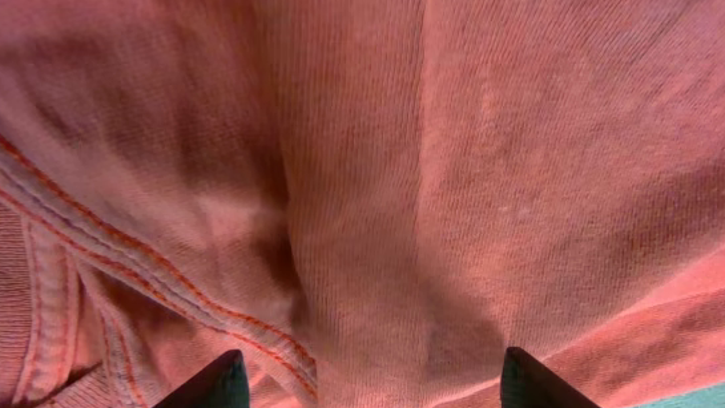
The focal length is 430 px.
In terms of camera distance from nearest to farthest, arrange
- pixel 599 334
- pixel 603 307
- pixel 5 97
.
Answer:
1. pixel 5 97
2. pixel 603 307
3. pixel 599 334

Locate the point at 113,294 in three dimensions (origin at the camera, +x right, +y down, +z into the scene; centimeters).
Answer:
(-5.5, 2.0, 9.6)

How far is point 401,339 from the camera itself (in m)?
0.091

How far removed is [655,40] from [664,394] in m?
0.116

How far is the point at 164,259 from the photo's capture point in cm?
8.8

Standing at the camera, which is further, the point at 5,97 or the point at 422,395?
the point at 422,395

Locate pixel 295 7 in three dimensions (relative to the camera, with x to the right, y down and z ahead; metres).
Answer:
(-0.009, -0.028, 0.063)

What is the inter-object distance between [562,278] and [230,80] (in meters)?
0.079

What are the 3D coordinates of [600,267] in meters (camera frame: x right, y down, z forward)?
(0.053, 0.014, 0.093)

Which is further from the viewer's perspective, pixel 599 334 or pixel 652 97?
pixel 599 334

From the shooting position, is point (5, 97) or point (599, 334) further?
point (599, 334)

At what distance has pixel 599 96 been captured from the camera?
79 millimetres

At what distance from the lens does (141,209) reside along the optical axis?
0.083 meters

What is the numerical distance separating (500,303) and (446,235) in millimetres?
23

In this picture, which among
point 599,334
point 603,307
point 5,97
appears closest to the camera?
point 5,97

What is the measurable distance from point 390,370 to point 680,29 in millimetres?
84

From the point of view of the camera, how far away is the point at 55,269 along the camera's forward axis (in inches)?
3.88

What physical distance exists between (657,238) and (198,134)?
9.7cm

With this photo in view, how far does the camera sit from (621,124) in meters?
0.082

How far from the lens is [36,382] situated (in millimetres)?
109

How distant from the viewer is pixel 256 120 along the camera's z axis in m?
0.080

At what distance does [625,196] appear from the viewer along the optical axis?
0.089 meters

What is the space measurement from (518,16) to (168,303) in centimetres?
8.9
